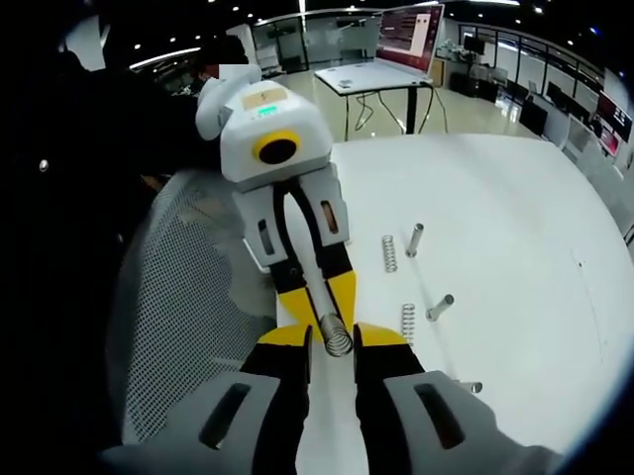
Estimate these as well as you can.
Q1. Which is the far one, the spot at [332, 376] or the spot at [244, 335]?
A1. the spot at [244, 335]

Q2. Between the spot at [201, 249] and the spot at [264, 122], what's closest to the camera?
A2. the spot at [264, 122]

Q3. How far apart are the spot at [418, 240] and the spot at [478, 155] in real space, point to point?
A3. approx. 38.5 cm

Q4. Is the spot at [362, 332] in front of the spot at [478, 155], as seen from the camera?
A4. yes

